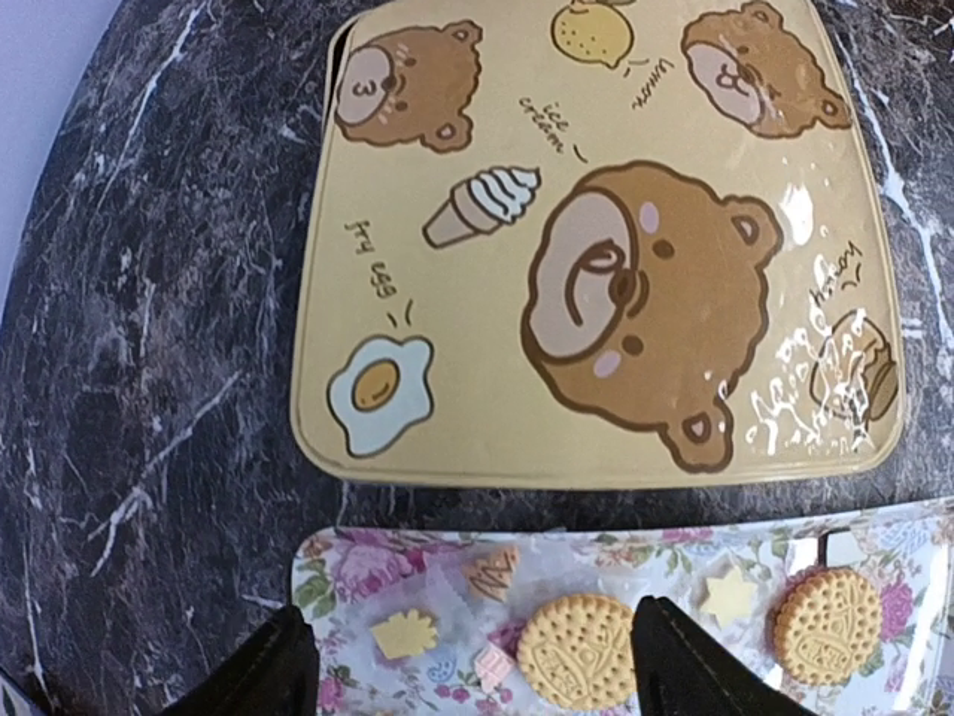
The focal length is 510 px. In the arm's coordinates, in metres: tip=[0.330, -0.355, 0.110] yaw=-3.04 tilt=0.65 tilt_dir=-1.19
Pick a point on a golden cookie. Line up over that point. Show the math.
Golden cookie: at (826, 633)
Where the gripper would land: (523, 556)
Gap right in the image ≈ 0.117 m
Gap up in the image ≈ -0.040 m
Image right, in the arm's axes = (cos(yaw), sin(yaw)) = (cos(-3.04), sin(-3.04)) = (-0.995, -0.101)
Image up, in the arm's axes = (-sin(yaw), cos(yaw)) = (0.101, -0.995)
Move = gap right · image right + gap up · image up = 0.117 · (-0.995, -0.101) + (-0.040) · (0.101, -0.995) = (-0.120, 0.028) m
Target = tip + move = (0.330, -0.355) + (-0.120, 0.028) = (0.210, -0.327) m
Length of the move = √((-0.120)² + 0.028²) = 0.123 m
Lined up before moving (within 0.02 m)? 0.123 ≥ 0.02, so no
